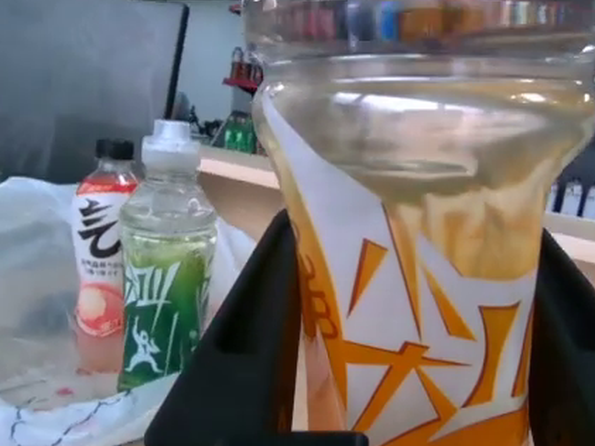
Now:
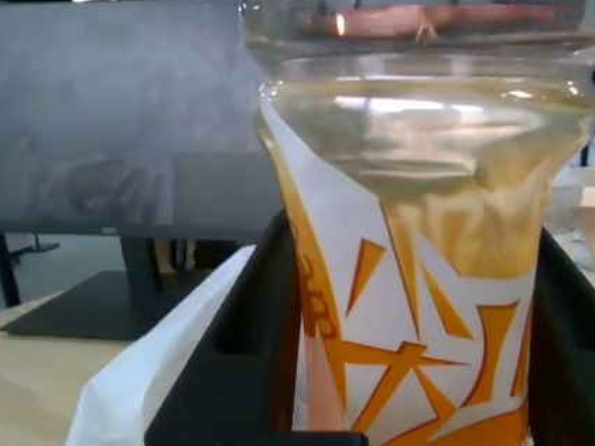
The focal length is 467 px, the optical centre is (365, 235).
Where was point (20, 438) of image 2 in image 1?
out of view
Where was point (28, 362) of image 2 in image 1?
out of view
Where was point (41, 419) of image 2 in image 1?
out of view
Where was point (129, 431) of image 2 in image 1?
out of view
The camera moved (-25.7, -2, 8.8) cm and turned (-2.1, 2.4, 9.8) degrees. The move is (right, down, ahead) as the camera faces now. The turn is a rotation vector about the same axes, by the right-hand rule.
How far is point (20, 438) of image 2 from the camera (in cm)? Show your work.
Match in image 1: out of view, so can't triangulate
Estimated depth ≈ 38.1 cm
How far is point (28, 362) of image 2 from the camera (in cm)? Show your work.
Match in image 1: out of view, so can't triangulate
Estimated depth ≈ 49.4 cm
